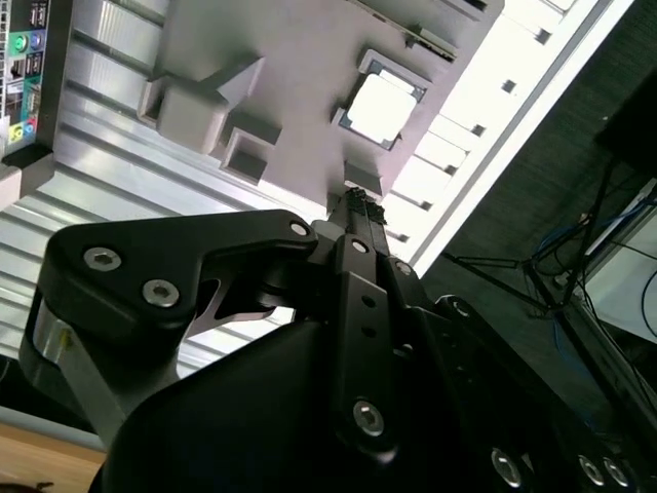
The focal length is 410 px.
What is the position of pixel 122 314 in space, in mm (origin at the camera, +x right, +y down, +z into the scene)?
(-34, 12, 68)

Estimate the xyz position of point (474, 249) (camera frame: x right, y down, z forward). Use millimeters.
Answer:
(498, 15, 1370)

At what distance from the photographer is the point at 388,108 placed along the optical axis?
31.2cm

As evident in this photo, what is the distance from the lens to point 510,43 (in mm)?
305

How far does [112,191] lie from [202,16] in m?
0.183

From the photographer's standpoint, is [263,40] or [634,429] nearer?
[263,40]

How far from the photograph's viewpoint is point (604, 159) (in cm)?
119.0

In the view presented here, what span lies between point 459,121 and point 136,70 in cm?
26.7

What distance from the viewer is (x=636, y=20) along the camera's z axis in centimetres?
100.2

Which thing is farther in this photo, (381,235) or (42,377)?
(381,235)

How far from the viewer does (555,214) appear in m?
1.296

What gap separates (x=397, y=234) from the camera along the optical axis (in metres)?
0.399

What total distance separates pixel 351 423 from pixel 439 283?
4.706ft

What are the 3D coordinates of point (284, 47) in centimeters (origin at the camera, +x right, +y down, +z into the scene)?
(-3.2, -14.9, 30.8)

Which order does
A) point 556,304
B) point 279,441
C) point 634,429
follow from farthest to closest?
point 556,304 → point 634,429 → point 279,441

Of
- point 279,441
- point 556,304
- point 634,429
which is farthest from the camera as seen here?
point 556,304

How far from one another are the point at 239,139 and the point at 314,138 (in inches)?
2.44

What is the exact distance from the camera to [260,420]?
0.063 meters

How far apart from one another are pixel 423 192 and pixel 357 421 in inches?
12.99

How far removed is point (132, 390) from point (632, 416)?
1.030 metres

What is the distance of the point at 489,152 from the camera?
351 mm

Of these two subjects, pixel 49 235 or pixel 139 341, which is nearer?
pixel 139 341

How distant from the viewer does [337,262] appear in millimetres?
110
